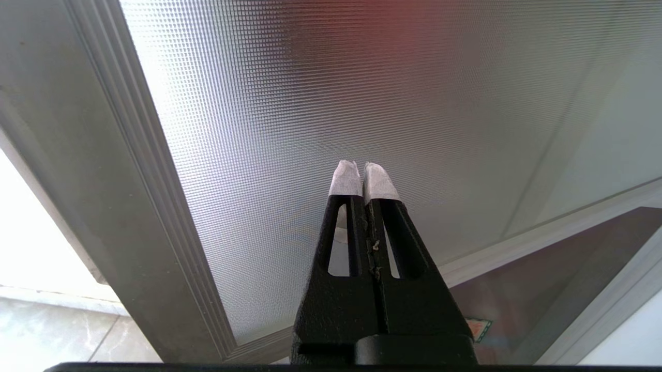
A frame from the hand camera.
what depth is the point at 612,311 at
Report lengths in mm. Just the number.
524

Would you say the point at 551,344 is behind the point at 72,276, depth-wise, from the camera's view?
Nope.

Tell me if the point at 93,319 is nearer to the camera than 600 mm.
Nope.

Relative to the point at 584,250, how far back does the point at 88,287 sit (mm)? Just the number.
683

